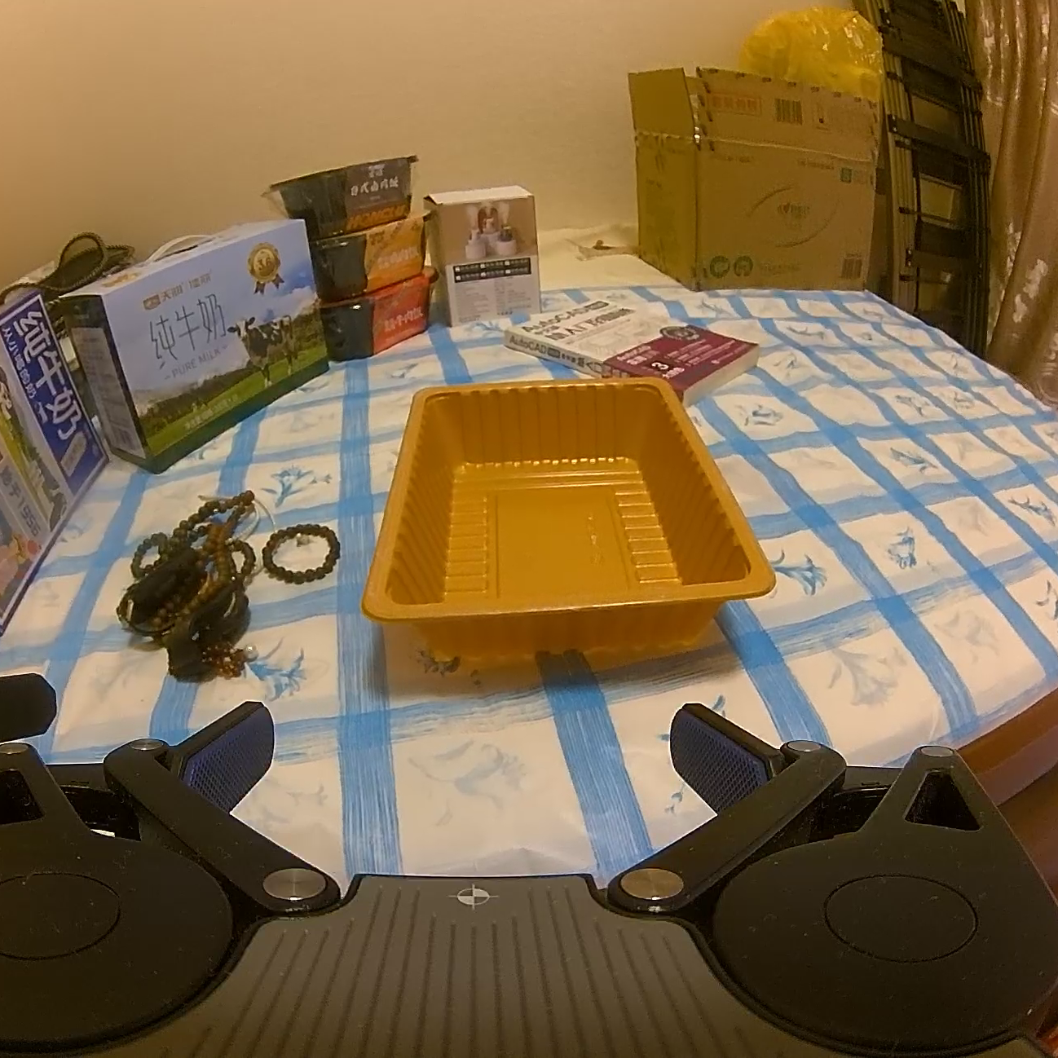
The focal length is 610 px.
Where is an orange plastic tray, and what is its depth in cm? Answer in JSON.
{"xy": [392, 602], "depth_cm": 30.6}
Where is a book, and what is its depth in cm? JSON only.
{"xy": [637, 348], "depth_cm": 64.1}
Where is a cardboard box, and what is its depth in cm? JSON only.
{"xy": [760, 178], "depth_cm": 76.6}
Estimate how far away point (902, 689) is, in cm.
29.2
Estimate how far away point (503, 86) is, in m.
1.029
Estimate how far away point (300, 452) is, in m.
0.561
